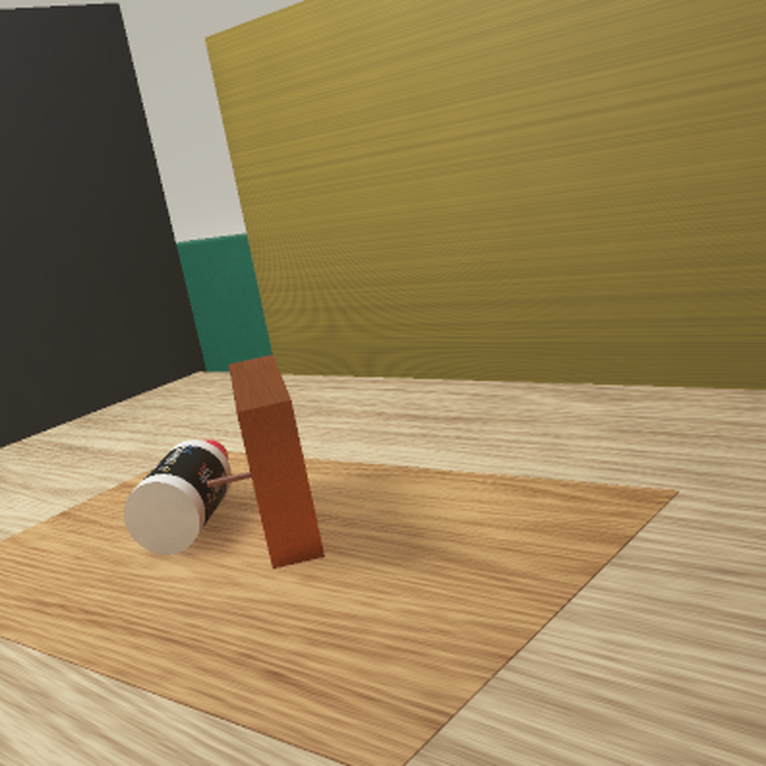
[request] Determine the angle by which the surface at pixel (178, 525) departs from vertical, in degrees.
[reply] 0
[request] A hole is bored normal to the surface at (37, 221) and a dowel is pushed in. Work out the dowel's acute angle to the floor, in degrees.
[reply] 0
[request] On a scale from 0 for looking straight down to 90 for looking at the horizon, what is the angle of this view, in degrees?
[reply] 76
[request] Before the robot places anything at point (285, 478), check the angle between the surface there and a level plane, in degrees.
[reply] 90
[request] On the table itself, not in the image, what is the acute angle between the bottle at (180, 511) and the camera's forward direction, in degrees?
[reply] 8
